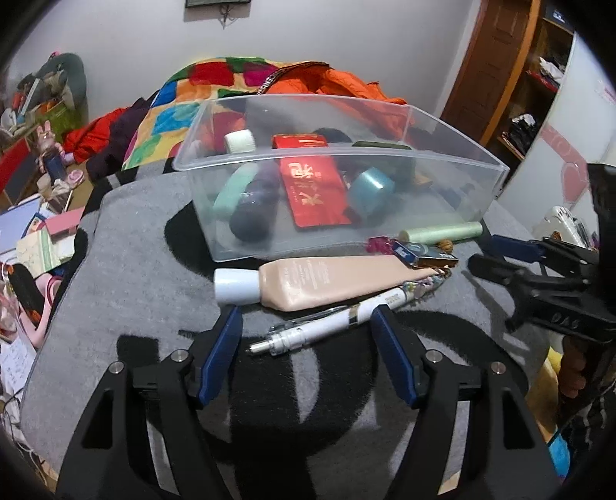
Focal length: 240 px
### In terms of depth, which comes first from the camera: the spot at pixel (x=217, y=104) or the spot at pixel (x=239, y=70)?
The spot at pixel (x=217, y=104)

### What depth does the camera see the white pen at (x=327, y=327) at?
Approx. 4.6 inches

### Given the spot at pixel (x=263, y=353) and the spot at pixel (x=168, y=119), return the one closer to the camera.
The spot at pixel (x=263, y=353)

### Locate a pale green tube with one point.
(x=443, y=233)

